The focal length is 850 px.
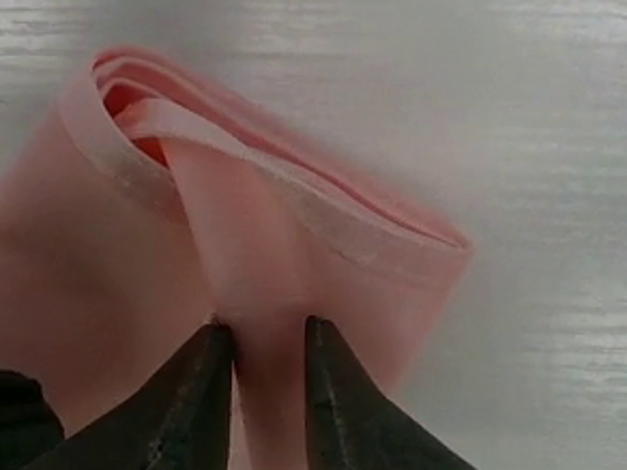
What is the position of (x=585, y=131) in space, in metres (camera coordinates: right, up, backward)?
(0.050, 0.019, -0.156)

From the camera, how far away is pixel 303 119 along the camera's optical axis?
16.2 centimetres

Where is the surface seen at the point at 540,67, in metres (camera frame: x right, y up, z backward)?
(0.041, 0.030, -0.154)

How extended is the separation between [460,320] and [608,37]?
59mm

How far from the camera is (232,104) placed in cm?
16.1

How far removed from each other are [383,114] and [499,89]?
0.02 m

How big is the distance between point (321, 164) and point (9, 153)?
0.209ft

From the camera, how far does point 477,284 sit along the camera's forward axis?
0.542 ft

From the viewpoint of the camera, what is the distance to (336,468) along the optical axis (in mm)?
84

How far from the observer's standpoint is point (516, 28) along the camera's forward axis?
0.503 feet

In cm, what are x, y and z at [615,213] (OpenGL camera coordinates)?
(5.6, 0.4, -15.9)

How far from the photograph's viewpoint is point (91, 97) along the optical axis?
0.513ft

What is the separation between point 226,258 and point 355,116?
0.04 meters

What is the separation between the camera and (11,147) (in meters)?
0.17

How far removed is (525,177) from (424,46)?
0.03m

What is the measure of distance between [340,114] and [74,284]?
0.06m

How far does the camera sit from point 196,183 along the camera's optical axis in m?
0.15

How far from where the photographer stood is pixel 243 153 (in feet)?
0.50
